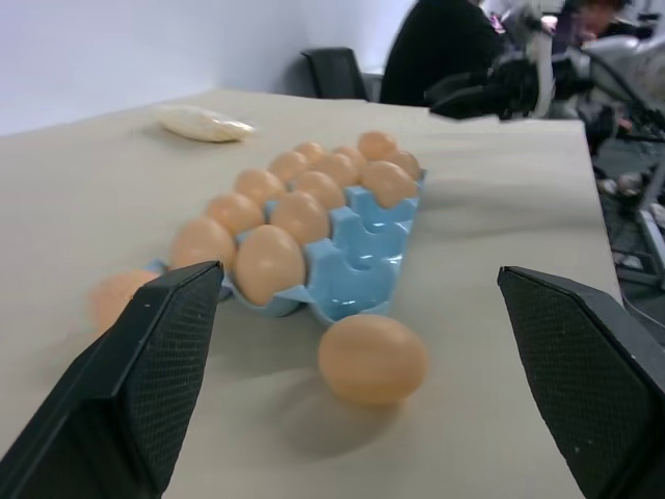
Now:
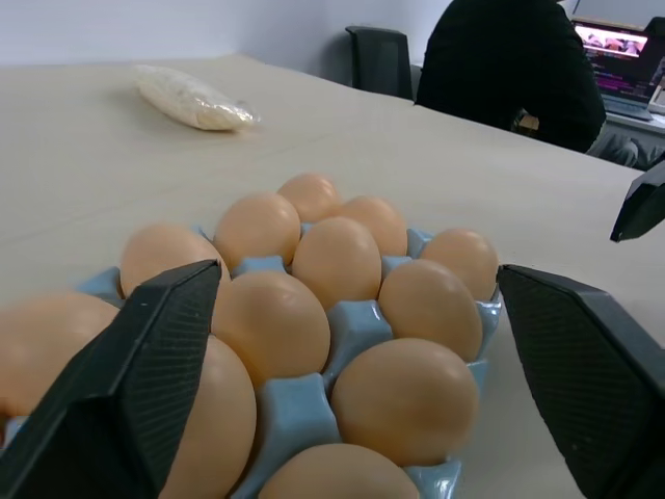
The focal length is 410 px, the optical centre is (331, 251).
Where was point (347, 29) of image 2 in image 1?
[302, 53]
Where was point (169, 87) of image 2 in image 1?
[188, 116]
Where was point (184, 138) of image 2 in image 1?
[207, 150]
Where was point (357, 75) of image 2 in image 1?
[318, 88]
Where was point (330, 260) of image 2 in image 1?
[334, 175]
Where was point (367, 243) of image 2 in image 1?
[351, 165]
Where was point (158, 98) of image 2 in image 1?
[181, 126]
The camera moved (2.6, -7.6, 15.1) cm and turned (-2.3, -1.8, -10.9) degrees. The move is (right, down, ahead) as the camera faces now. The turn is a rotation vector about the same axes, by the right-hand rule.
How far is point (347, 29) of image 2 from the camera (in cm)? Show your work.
Same point in image 1: (302, 53)
Lens distortion: small
Without the rotation = (302, 53) rotated by (2.3, 1.8, 10.9) degrees = (355, 32)
Parallax in x = 355 - 347 = 8 px, too small to triangulate
Depth ≈ 97.7 cm
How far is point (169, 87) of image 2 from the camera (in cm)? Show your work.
Same point in image 1: (188, 116)
Lens distortion: small
Without the rotation = (188, 116) rotated by (2.3, 1.8, 10.9) degrees = (230, 75)
Parallax in x = 230 - 169 = 61 px
Pixels from centre = 230 - 331 = -101 px
Depth = (focal length × move right - pixels from centre × move ahead) / parallax = (410 × 2.6 - (-101) × 15.1) / 61 = (1066 - (-1525.1)) / 61 = 2591.1 / 61 = 42.5 cm
